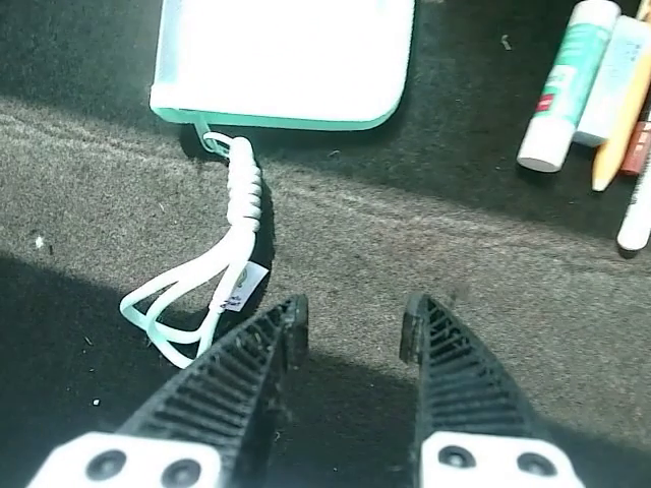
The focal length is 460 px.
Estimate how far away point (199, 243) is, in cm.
26.1
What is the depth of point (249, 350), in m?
0.112
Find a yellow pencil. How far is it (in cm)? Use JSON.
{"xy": [608, 158], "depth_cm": 24.0}
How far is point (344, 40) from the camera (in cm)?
26.1
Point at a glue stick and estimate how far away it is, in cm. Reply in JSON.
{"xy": [568, 85], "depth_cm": 23.3}
